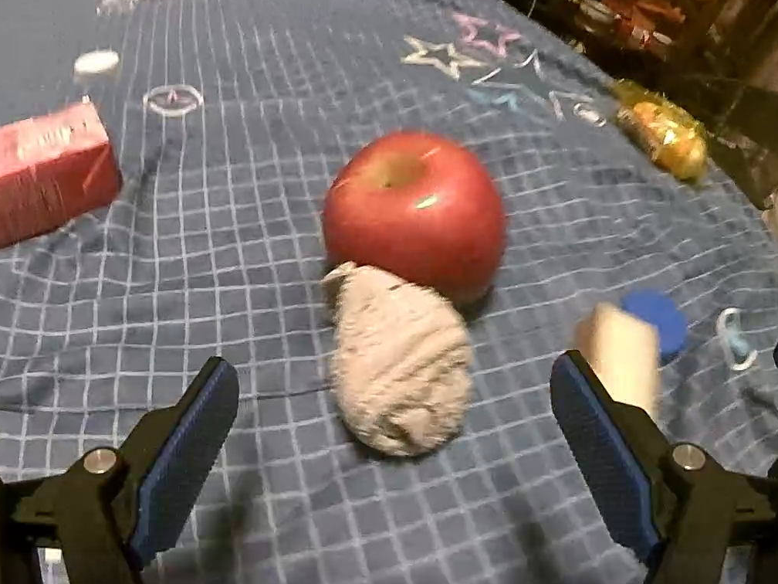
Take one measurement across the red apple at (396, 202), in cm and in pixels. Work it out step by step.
Real span: about 6.7 cm
Edge pixels: (334, 182), (504, 238)
Apparent span = sqrt((504 - 334)^2 + (238 - 182)^2) = 179 px
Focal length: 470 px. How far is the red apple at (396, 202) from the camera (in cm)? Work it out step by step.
Depth = focal length * real span / apparent span = 470 * 6.7 / 179 = 17.6 cm
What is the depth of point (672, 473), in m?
0.065
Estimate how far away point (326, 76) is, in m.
0.320
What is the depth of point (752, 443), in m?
0.161
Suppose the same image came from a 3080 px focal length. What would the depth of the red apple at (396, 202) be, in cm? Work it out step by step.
Depth = focal length * real span / apparent span = 3080 * 6.7 / 179 = 115.3 cm
